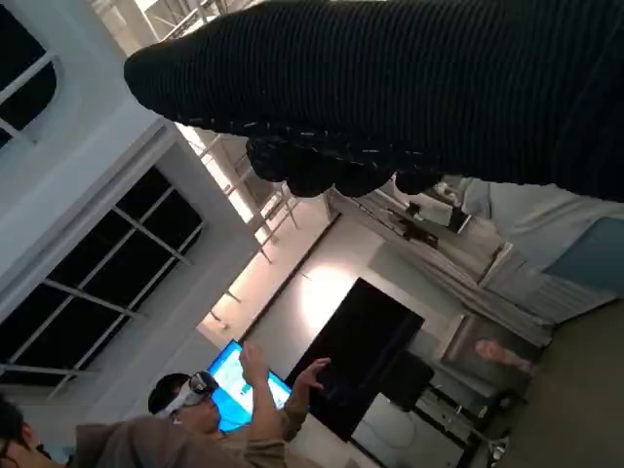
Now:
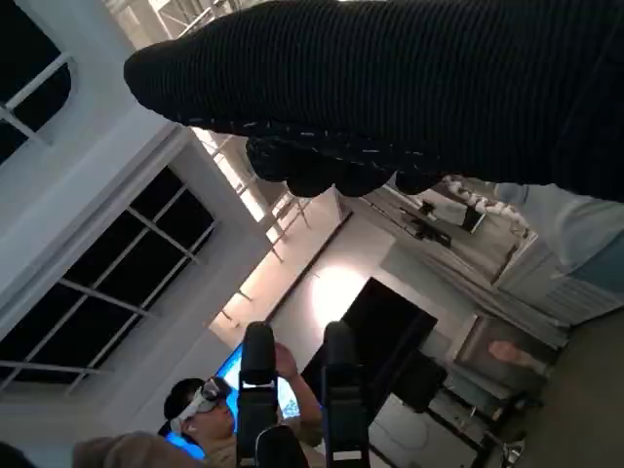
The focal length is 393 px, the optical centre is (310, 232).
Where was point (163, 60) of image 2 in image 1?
on the gripper
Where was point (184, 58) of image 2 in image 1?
on the gripper
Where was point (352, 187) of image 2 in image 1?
on the gripper
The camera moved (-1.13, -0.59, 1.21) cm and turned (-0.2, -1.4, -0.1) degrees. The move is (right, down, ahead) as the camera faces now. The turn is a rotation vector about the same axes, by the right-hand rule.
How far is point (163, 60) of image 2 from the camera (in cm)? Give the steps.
Match in image 1: it moves with the camera, so can't triangulate
Estimated depth ≈ 8.0 cm
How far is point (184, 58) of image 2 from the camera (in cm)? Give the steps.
Match in image 1: it moves with the camera, so can't triangulate
Estimated depth ≈ 7.6 cm
